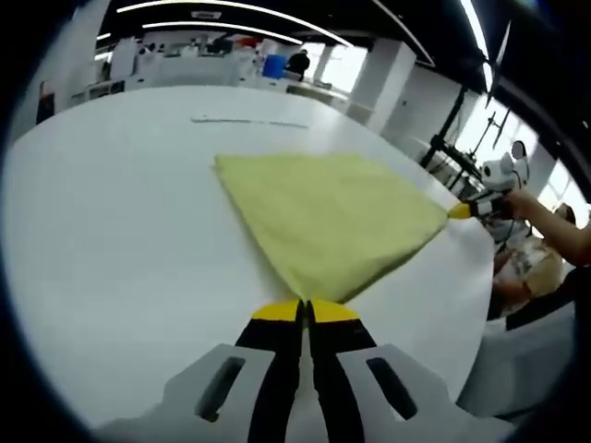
Given the point at (171, 278) and the point at (268, 311), return the one closer to the camera.
[1] the point at (171, 278)
[2] the point at (268, 311)

[2]

Given the point at (346, 155) and the point at (205, 290), return the one closer to the camera.
[1] the point at (346, 155)
[2] the point at (205, 290)

[2]

Given the point at (379, 262) and the point at (389, 187), return the one closer to the camera.
[1] the point at (379, 262)
[2] the point at (389, 187)

[1]

Determine the distance from the point at (171, 278) to the point at (389, 187).
[1] 347 millimetres
[2] 203 millimetres
[3] 118 millimetres
[4] 69 millimetres

[1]

Please determine how far apart the point at (379, 262) and the point at (268, 311) are.
[1] 129 millimetres
[2] 61 millimetres

[1]

Can you tell how far the point at (252, 63) is from the camera?
[1] 1710 millimetres
[2] 5156 millimetres
[3] 3569 millimetres
[4] 2471 millimetres

[1]

